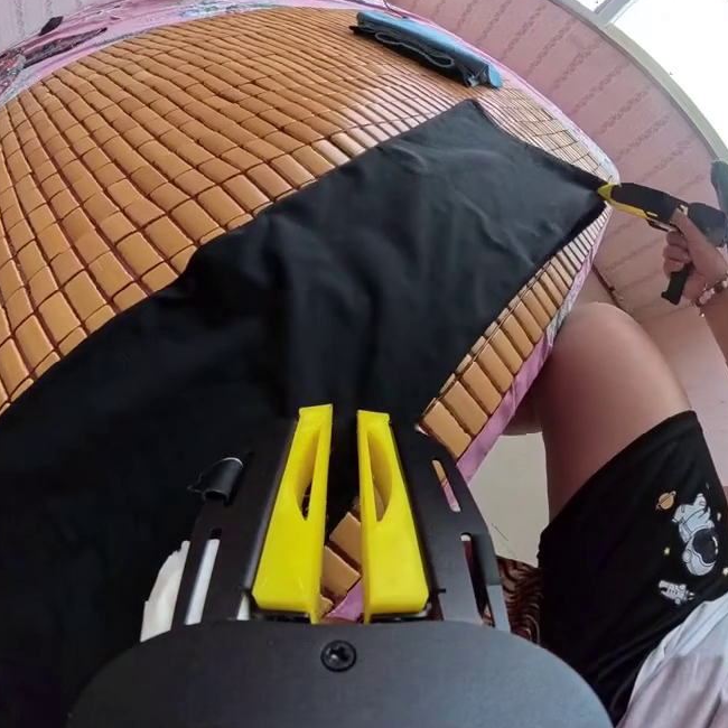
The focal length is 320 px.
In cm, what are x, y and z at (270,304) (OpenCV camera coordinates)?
(-5.3, -3.5, 17.6)

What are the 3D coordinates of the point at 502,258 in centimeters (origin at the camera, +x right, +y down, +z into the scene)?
(12.0, -9.5, 25.7)

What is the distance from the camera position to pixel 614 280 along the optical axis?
1.24m

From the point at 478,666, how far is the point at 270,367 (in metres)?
0.16

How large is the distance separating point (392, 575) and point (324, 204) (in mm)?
229

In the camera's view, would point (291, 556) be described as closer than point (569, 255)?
Yes

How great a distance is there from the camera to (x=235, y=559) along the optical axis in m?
0.06

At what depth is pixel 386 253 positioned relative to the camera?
0.712 feet

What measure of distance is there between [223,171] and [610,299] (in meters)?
1.73

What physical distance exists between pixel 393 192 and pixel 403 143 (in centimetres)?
8.6

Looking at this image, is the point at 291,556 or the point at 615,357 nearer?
the point at 291,556

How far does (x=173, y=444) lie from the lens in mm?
137

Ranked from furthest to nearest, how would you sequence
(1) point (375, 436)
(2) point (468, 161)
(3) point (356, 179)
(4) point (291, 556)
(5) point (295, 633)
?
1. (2) point (468, 161)
2. (3) point (356, 179)
3. (1) point (375, 436)
4. (4) point (291, 556)
5. (5) point (295, 633)

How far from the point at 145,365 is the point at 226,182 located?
151 mm

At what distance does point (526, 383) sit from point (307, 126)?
0.31m

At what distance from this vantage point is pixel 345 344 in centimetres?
18.4

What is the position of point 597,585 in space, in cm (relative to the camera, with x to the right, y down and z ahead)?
(18.1, 15.8, 16.0)

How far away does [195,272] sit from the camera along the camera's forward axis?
0.554 feet

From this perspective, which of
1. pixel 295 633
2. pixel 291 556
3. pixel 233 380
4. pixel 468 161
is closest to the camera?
pixel 295 633

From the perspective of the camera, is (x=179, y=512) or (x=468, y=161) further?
(x=468, y=161)

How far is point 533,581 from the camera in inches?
9.18

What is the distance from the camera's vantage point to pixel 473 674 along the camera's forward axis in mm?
35

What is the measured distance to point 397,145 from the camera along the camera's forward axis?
269mm
